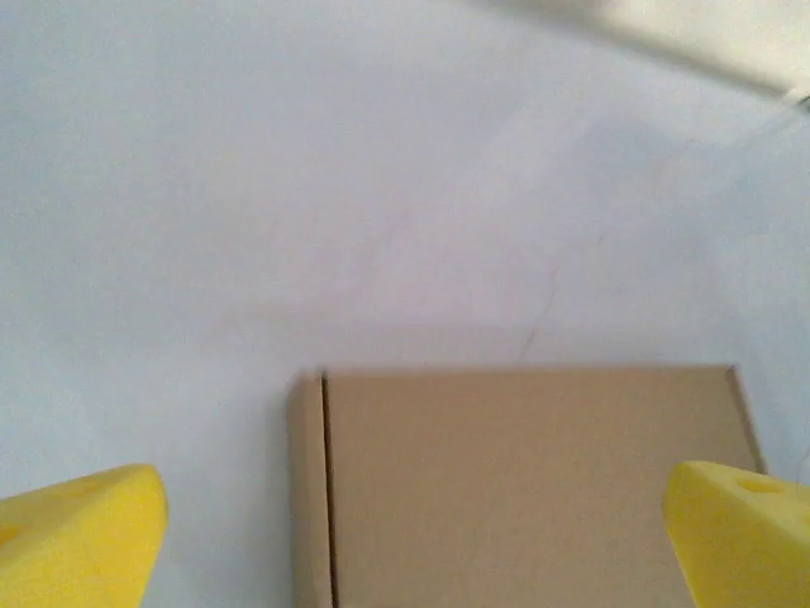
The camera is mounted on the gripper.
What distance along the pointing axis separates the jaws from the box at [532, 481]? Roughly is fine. 11 centimetres.
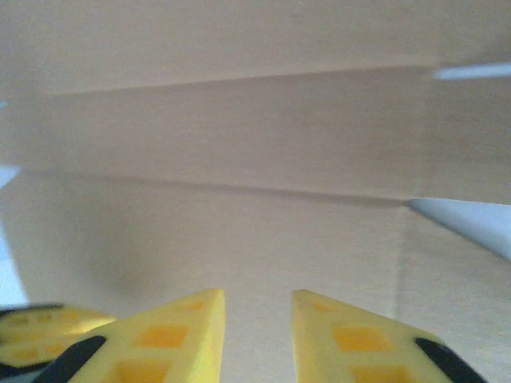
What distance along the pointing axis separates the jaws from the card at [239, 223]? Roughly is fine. 7 centimetres.
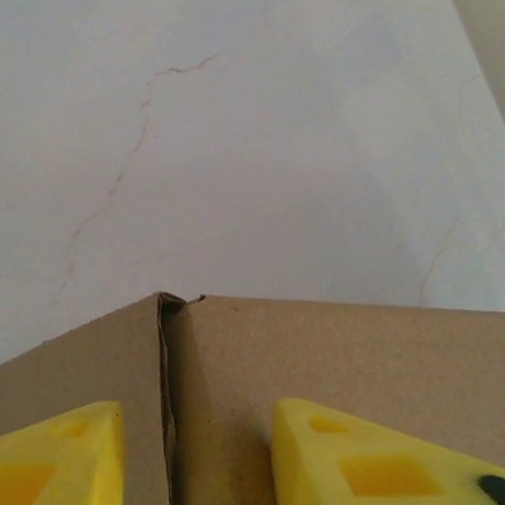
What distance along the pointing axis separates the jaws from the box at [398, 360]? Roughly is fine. 3 centimetres.
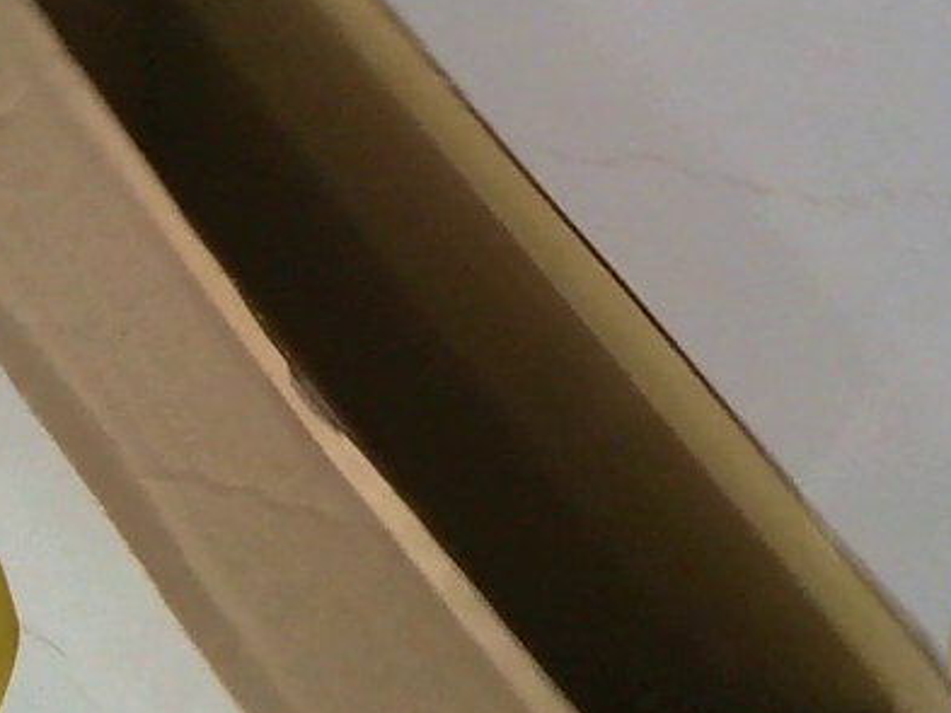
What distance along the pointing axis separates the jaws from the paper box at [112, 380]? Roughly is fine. 8 centimetres.
